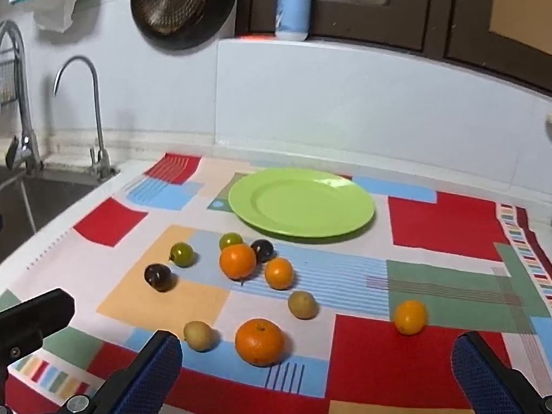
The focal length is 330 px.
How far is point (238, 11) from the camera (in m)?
0.527
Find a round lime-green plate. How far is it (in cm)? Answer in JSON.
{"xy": [301, 202], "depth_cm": 51.3}
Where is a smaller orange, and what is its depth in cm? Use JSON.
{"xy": [279, 273], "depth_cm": 33.8}
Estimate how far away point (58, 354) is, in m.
0.225
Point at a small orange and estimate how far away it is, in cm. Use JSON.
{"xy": [409, 316], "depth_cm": 29.8}
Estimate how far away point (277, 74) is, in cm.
53.2
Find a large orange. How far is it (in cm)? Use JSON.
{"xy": [258, 341], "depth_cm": 25.1}
